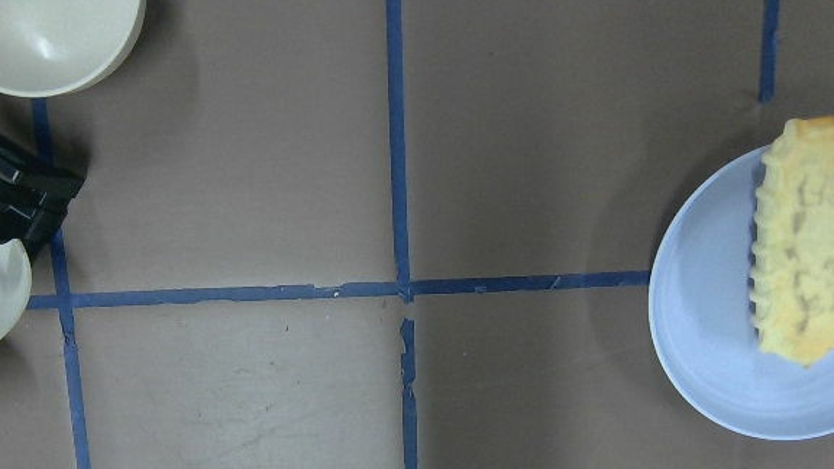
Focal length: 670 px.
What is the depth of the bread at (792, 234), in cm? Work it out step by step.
Actual size ≈ 15.4 cm
Endpoints: (792, 120), (792, 359)
Apparent size = 359 - 120 = 239 px
Depth = focal length × actual size / apparent size = 670 × 15.4 / 239 = 43.2 cm
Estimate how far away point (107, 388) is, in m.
0.48
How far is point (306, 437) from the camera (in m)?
0.49
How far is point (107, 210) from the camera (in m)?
0.46
